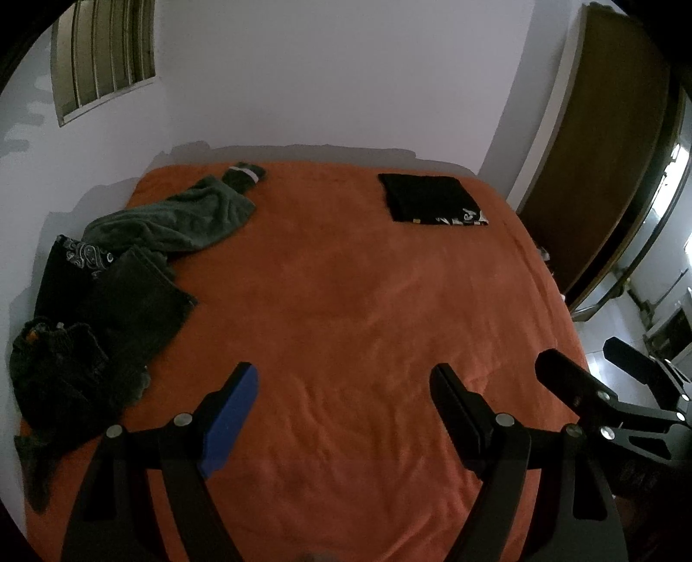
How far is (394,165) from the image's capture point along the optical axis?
3.522ft

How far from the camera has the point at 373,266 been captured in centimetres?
61.5

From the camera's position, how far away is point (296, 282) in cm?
57.1

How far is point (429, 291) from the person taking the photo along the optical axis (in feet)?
1.930

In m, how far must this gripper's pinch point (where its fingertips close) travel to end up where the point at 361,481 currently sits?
0.341

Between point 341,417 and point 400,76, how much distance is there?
3.654 feet

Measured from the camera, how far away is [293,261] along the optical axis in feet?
1.990

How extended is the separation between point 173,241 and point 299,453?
51.8 centimetres

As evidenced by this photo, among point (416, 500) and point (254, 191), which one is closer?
point (416, 500)

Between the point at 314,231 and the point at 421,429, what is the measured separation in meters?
0.523

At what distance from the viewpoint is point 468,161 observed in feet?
3.433

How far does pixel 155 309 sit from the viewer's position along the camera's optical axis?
45.5 cm

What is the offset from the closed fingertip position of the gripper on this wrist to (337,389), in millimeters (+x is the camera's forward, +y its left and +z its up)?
(309, 10, -132)

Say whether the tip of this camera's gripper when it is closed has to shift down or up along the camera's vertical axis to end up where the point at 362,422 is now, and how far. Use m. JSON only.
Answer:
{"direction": "down", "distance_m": 0.182}

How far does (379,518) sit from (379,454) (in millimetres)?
116

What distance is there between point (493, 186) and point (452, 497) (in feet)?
4.404

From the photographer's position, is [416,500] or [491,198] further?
[491,198]

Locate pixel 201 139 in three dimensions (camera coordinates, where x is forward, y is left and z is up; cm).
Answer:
(90.2, 61.9, 66.2)

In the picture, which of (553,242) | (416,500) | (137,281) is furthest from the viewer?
(553,242)

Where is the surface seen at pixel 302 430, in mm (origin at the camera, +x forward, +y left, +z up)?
(390, 67, -226)

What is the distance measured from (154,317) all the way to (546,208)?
1621 millimetres

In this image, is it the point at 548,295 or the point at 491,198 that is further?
the point at 491,198

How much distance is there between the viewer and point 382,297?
0.563m

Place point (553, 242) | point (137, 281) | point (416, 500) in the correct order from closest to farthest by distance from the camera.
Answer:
point (416, 500) → point (137, 281) → point (553, 242)

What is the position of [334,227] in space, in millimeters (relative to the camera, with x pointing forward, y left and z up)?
(688, 23, 169)

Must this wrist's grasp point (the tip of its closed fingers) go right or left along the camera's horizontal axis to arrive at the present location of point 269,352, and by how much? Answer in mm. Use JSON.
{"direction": "left", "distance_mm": 136}

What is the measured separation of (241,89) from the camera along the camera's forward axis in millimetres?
764
